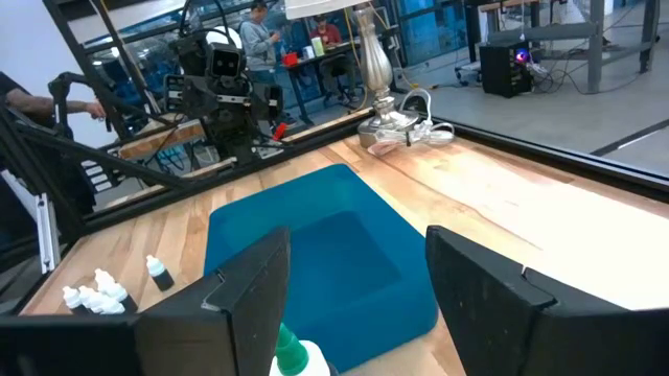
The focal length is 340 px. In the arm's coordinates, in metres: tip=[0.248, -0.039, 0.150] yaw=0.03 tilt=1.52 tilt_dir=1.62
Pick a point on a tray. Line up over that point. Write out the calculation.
Tray: at (313, 251)
Where the gripper would land: below the image
Gap right in the image ≈ -0.087 m
Gap up in the image ≈ 0.251 m
Image right, in the arm's axes = (cos(yaw), sin(yaw)) = (cos(0.03), sin(0.03)) = (1.000, 0.030)
Image up, in the arm's axes = (-sin(yaw), cos(yaw)) = (-0.030, 1.000)
Move = gap right · image right + gap up · image up = -0.087 · (1.000, 0.030) + 0.251 · (-0.030, 1.000) = (-0.095, 0.248) m
Goal = tip + move = (0.248, -0.039) + (-0.095, 0.248) = (0.153, 0.209) m
Length of the move = √((-0.095)² + 0.248²) = 0.266 m
Lined up before the move (within 0.02 m)? 0.266 ≥ 0.02, so no
